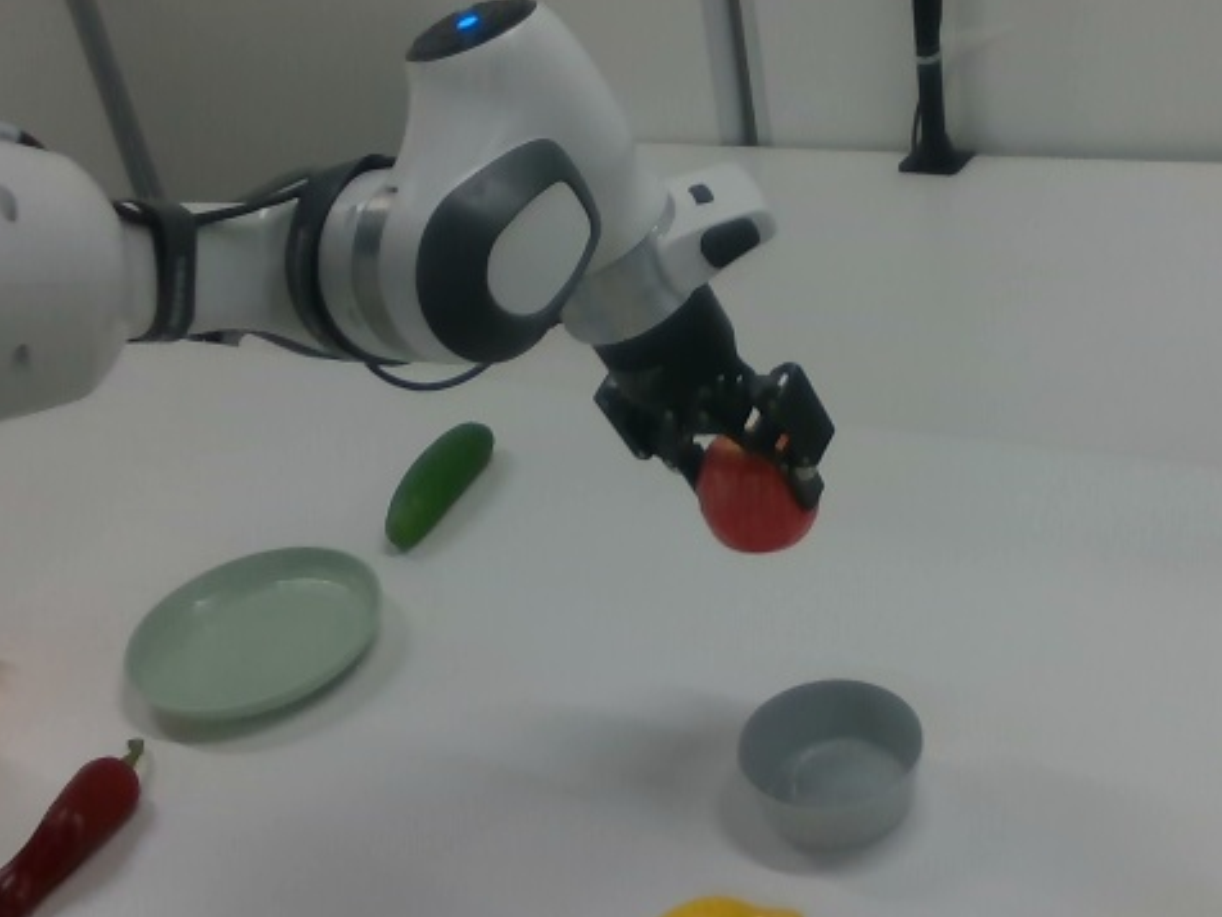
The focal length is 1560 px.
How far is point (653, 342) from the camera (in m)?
0.841
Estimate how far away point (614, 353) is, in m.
0.849
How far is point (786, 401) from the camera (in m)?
0.866
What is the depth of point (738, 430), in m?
0.897
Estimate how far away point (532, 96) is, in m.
0.739
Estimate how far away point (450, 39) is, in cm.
73.3
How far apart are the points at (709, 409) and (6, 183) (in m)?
0.429
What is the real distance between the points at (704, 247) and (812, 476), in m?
0.171
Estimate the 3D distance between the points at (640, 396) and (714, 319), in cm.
6.0
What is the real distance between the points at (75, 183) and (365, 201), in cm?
18.0
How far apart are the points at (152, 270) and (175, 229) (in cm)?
2.5
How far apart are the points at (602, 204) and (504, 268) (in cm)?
8.7
